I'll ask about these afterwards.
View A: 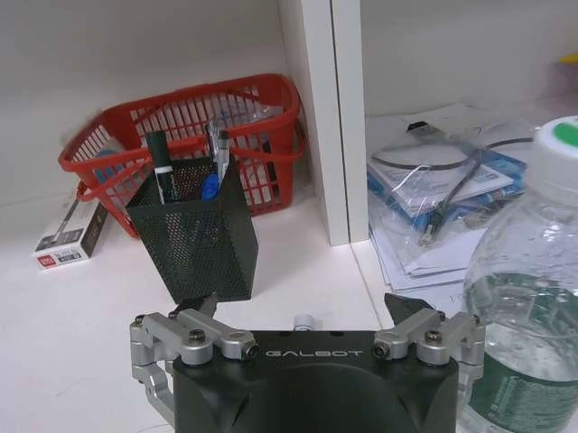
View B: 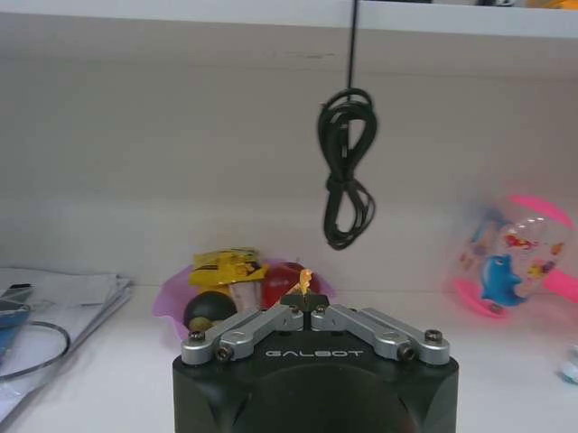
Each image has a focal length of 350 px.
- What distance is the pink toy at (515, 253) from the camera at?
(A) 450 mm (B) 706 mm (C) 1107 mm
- (A) 450 mm
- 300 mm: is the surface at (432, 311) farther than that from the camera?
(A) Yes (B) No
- (A) Yes
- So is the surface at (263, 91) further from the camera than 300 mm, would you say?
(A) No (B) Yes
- (B) Yes
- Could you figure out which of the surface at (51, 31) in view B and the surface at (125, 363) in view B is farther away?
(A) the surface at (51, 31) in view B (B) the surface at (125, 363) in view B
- (B) the surface at (125, 363) in view B
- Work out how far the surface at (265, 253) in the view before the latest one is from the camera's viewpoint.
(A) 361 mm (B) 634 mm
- (A) 361 mm
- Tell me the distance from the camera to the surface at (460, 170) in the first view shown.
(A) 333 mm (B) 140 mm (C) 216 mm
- (A) 333 mm
